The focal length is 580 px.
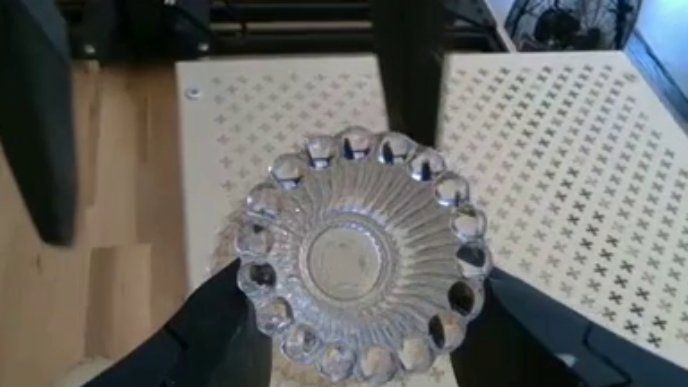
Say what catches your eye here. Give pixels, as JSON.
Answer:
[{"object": "clear fluted-glass candle stick holder", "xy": [355, 262]}]

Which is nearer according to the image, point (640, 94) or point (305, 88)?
point (305, 88)

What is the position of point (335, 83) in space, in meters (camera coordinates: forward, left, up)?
(0.364, 0.006, 0.069)

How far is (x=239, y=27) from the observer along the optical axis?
61.2 cm

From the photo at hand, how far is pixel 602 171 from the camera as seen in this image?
351 mm

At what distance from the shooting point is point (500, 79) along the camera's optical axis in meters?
0.390

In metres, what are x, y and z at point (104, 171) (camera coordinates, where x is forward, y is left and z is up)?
(0.482, 0.203, 0.019)

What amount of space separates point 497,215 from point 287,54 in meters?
0.368

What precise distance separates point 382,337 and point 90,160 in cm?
46.0

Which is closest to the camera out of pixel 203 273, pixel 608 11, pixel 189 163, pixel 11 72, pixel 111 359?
pixel 11 72

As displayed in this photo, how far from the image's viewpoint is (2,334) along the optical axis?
0.387 meters

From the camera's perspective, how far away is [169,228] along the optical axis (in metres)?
0.459

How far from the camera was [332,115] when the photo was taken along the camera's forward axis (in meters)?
0.346

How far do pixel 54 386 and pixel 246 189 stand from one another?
0.202 m

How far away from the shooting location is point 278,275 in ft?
0.285

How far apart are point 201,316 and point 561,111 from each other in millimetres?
348

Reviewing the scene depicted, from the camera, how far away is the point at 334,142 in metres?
0.090

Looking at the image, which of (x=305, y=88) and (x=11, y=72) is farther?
(x=305, y=88)
